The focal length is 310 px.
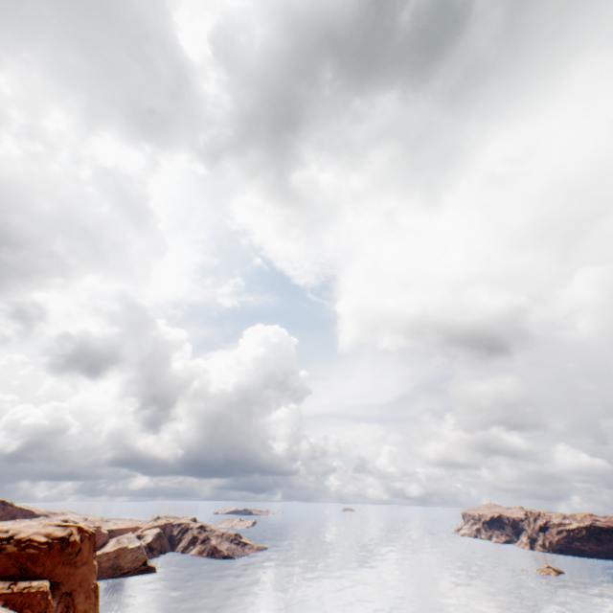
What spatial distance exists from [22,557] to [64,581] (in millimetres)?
5540

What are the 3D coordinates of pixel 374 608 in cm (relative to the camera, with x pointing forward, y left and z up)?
(7038, -1572, -6939)

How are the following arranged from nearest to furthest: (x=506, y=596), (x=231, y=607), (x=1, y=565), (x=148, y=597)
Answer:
(x=1, y=565) → (x=231, y=607) → (x=148, y=597) → (x=506, y=596)

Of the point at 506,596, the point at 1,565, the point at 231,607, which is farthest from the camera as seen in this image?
the point at 506,596

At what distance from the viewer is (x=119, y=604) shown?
229 feet

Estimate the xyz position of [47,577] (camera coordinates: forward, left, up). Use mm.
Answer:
(33875, 28635, -29905)

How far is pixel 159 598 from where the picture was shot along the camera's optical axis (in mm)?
74250

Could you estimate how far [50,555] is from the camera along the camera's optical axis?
34812 millimetres

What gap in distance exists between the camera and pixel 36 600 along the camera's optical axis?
30.7m

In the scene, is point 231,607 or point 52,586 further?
point 231,607

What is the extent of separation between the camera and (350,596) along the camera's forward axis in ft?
255

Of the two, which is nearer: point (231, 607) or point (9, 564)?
point (9, 564)

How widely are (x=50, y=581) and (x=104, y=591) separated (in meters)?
65.4

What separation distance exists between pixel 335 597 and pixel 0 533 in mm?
76482

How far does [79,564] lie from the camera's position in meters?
38.4

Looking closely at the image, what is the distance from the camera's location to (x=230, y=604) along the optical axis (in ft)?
233

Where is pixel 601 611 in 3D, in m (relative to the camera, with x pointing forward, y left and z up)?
(71.19, -68.41, -70.85)

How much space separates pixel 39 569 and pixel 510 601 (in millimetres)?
100627

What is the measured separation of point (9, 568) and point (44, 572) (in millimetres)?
3334

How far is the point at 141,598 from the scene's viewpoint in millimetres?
73938

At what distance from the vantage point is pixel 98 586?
134ft

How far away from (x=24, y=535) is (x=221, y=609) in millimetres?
54333
